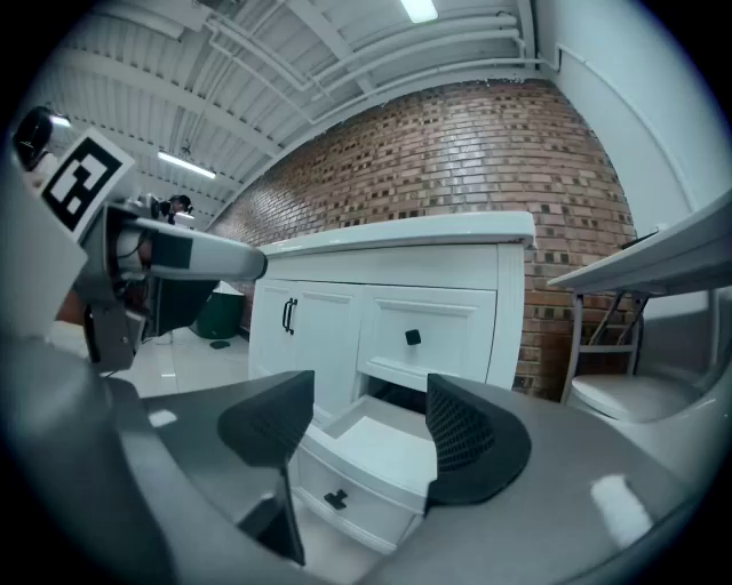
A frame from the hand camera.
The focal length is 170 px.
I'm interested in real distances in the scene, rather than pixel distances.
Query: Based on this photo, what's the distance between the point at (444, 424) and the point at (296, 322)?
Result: 56.3cm
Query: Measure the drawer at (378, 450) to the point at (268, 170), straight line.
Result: 346.9cm
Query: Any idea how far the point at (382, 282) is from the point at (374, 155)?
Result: 115.9cm
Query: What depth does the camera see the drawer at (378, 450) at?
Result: 27.7cm
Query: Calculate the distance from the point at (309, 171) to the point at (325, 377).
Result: 186.2cm
